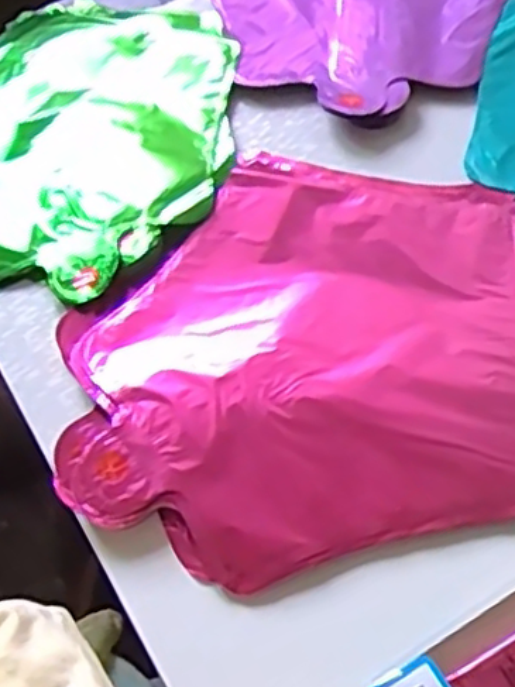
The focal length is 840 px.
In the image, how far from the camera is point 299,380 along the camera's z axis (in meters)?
0.437

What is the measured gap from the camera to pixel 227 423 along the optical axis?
42.6cm

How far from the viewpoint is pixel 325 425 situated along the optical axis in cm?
42.6

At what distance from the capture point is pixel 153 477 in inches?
16.35

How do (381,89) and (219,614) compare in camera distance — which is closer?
(219,614)

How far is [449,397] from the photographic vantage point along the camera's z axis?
0.428m

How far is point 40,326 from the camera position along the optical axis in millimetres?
482

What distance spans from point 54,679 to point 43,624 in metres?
0.032

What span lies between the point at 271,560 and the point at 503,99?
1.079ft

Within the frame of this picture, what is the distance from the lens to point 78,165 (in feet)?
1.753

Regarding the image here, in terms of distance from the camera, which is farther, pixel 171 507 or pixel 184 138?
pixel 184 138

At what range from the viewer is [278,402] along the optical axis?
0.431 m

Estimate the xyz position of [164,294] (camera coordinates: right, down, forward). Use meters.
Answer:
(-0.053, -0.028, 0.477)

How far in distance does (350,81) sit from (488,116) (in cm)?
9.2

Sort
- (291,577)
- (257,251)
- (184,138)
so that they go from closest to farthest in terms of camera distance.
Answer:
1. (291,577)
2. (257,251)
3. (184,138)

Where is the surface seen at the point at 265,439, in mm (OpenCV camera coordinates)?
(4, 47, 422)

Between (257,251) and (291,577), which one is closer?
(291,577)

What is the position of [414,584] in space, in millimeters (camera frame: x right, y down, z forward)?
(73, 113, 404)

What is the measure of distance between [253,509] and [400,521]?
2.72 inches

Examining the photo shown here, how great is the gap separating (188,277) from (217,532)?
6.02 inches

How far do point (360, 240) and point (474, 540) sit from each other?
17.6 cm

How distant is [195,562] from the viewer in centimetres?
40.2

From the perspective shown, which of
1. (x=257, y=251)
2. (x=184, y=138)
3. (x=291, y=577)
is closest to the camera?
(x=291, y=577)
